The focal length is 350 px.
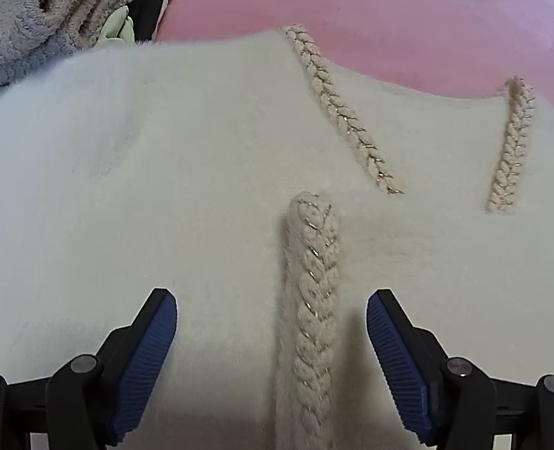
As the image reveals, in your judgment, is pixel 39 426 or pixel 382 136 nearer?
pixel 39 426

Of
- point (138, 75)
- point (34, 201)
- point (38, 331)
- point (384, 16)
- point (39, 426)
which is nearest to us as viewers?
point (39, 426)

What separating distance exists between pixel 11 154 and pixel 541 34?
601mm

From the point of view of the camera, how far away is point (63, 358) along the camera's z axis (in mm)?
112

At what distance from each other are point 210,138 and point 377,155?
85mm

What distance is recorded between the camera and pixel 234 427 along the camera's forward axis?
114mm

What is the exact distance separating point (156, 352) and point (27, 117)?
139 millimetres

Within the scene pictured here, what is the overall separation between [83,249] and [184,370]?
65mm

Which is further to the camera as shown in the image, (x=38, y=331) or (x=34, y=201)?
(x=34, y=201)

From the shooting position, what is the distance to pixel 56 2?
0.423 feet

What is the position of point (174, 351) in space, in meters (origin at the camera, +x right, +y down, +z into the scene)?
(-0.038, 0.048, 0.123)

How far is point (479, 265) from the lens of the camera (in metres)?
0.159

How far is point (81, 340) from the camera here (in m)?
0.117

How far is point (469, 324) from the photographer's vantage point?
14.4 cm

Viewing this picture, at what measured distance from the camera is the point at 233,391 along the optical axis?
120 millimetres

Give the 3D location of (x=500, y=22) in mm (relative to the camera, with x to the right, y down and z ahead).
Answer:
(284, -248, 322)

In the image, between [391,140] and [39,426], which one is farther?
[391,140]

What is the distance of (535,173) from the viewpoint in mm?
195

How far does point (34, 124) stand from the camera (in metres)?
0.143

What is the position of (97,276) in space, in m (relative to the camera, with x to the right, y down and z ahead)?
(-0.072, 0.022, 0.129)

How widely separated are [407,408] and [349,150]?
0.128m

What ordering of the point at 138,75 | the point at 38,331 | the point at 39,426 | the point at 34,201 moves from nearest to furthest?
the point at 39,426 → the point at 38,331 → the point at 34,201 → the point at 138,75

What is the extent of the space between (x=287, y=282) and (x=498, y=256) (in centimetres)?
11.8
